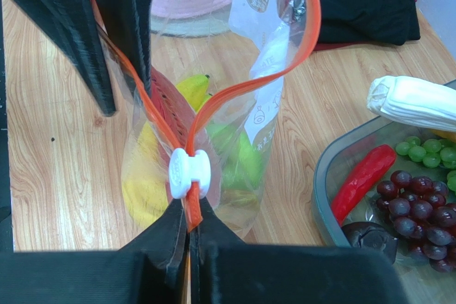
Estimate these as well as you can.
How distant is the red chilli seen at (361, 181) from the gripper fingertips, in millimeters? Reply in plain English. The Euclidean distance from the gripper fingertips to the red chilli seen at (361, 181) is 308 millimeters.
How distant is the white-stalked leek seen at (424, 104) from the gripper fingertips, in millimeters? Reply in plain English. The Euclidean distance from the gripper fingertips to the white-stalked leek seen at (424, 104) is 289 millimeters.
